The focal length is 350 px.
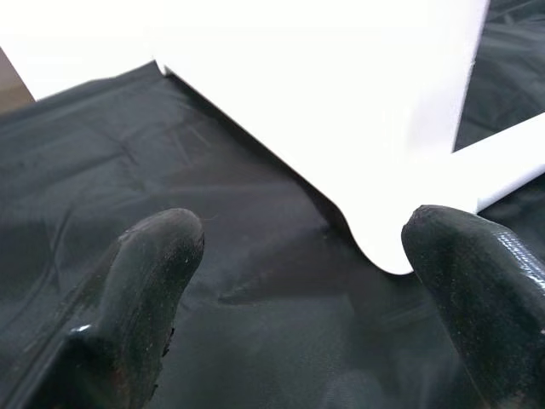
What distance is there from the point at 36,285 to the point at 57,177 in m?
0.13

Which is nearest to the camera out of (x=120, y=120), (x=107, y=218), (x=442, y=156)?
(x=442, y=156)

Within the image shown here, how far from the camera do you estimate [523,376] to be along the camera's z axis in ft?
0.20

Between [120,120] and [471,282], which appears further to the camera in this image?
[120,120]

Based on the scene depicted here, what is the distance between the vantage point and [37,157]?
37.9 cm

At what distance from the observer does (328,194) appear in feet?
0.71

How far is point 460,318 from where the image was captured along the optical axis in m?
0.08

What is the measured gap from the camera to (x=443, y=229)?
0.08 metres

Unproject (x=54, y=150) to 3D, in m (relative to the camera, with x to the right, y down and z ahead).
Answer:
(-0.245, -0.059, 0.385)

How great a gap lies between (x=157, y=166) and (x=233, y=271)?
15.6 cm

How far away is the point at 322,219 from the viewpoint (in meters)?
0.26

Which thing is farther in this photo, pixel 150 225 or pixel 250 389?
pixel 250 389

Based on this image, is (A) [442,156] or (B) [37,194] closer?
(A) [442,156]

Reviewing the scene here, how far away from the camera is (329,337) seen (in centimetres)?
18.9

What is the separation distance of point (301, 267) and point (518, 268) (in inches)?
6.83

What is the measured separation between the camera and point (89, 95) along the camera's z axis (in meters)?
0.47

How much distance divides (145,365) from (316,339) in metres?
0.14

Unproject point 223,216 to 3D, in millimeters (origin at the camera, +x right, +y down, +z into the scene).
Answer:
(-41, 10, 280)

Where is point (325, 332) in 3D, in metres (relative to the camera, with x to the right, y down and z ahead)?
(0.028, 0.071, 0.191)

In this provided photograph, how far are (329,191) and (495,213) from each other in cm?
11.8

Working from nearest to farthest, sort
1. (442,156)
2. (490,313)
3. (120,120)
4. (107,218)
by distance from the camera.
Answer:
(490,313), (442,156), (107,218), (120,120)

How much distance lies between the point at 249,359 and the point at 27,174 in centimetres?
31.6

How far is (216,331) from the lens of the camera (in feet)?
0.67
